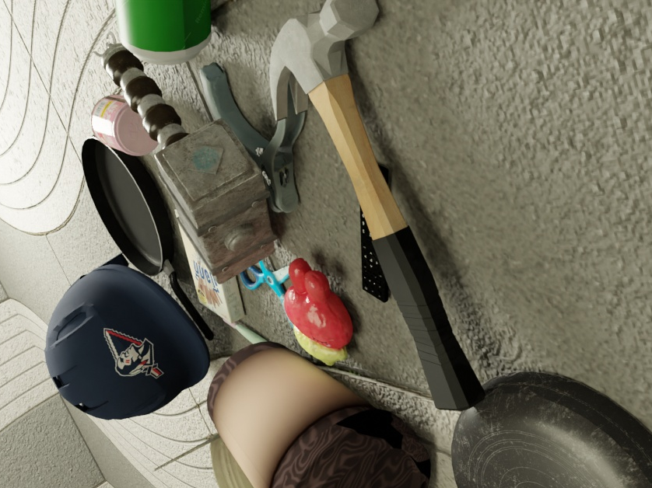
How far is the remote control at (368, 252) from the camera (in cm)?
62.7
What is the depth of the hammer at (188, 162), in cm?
75.9
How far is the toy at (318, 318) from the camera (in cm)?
74.2
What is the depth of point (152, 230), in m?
1.036
